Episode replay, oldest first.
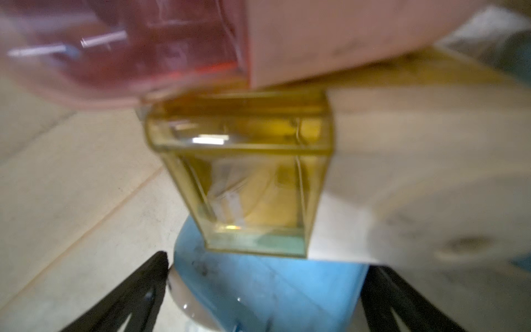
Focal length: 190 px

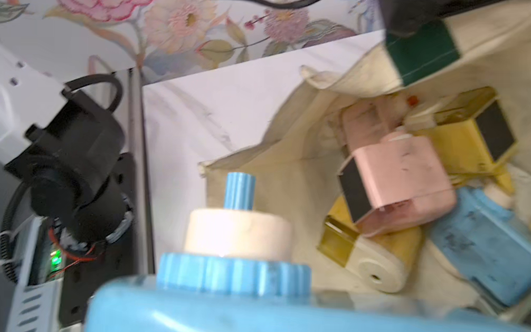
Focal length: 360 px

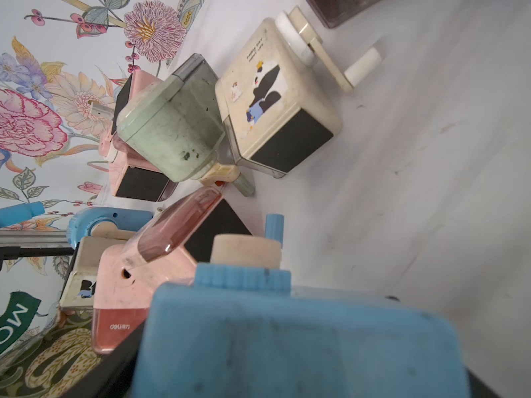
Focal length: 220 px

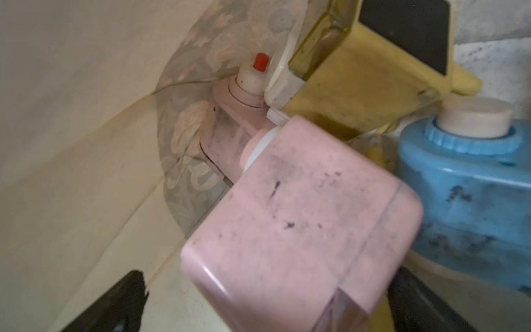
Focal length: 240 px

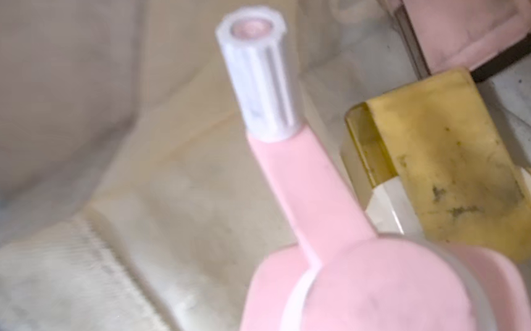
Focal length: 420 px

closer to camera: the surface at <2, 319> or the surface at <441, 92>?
The surface at <2, 319>
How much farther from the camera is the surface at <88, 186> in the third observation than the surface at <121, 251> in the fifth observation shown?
45.2 centimetres
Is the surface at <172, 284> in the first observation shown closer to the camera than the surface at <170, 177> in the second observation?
Yes
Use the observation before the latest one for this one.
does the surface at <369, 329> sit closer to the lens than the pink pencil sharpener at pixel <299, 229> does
No
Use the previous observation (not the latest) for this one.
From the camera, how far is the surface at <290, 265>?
Approx. 8.2 centimetres
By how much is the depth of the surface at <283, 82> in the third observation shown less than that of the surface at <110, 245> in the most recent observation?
3.3 centimetres
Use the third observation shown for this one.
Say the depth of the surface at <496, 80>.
Approx. 8.9 centimetres
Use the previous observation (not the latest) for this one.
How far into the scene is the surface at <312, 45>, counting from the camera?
Approx. 9.9 centimetres
